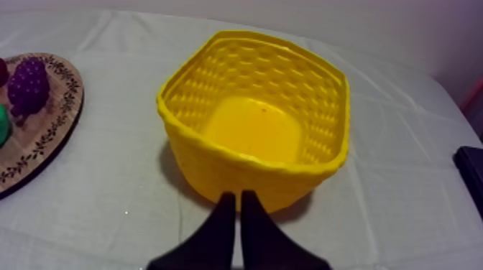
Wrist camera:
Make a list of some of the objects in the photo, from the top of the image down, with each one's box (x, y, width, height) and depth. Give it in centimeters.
- yellow plastic basket: [157, 31, 193, 182], 40.7 cm
- brown wooden plate: [0, 53, 83, 144], 26.9 cm
- purple toy grapes: [8, 57, 42, 60], 28.6 cm

